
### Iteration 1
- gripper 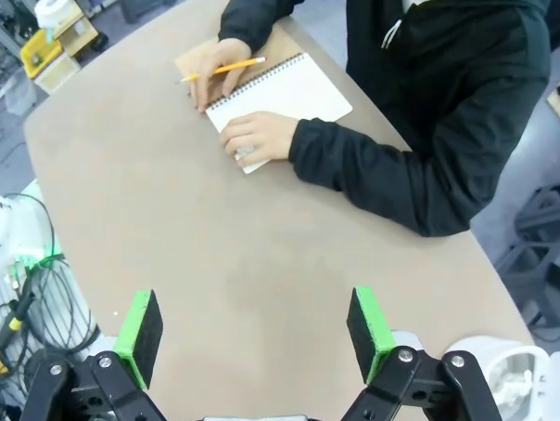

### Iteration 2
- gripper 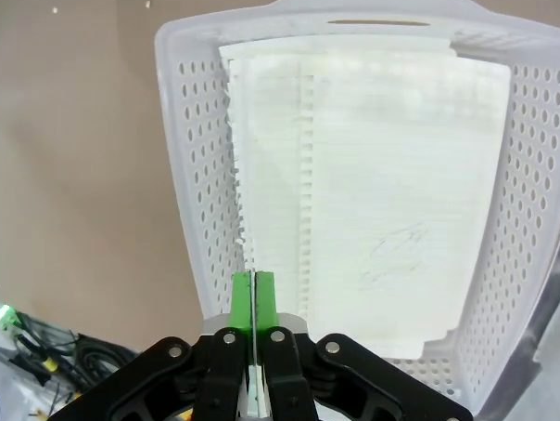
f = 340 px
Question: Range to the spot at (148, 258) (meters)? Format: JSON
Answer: {"result_m": 0.294}

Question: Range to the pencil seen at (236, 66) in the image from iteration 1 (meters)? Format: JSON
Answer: {"result_m": 0.518}

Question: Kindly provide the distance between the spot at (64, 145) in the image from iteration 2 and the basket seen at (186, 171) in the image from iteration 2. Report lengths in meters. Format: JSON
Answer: {"result_m": 0.180}

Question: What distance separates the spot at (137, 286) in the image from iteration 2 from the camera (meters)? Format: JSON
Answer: {"result_m": 0.313}

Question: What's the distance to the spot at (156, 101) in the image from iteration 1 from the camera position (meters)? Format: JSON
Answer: {"result_m": 0.564}

